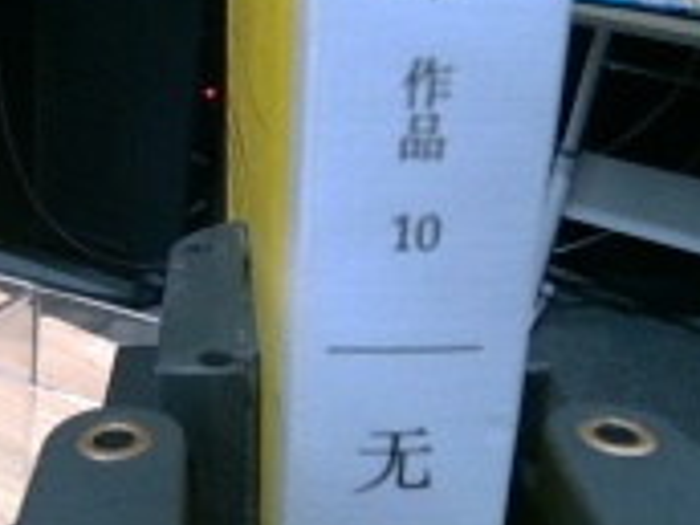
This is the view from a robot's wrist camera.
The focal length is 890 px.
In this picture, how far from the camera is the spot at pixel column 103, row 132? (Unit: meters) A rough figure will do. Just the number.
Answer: 1.60
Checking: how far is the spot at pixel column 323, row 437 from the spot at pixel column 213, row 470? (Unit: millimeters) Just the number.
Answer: 18
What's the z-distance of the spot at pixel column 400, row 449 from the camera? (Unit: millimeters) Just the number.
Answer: 68
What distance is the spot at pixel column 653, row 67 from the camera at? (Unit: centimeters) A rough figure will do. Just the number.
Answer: 178
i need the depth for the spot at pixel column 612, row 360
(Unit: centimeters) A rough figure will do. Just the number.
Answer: 188
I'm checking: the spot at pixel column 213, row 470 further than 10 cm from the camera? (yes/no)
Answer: No.
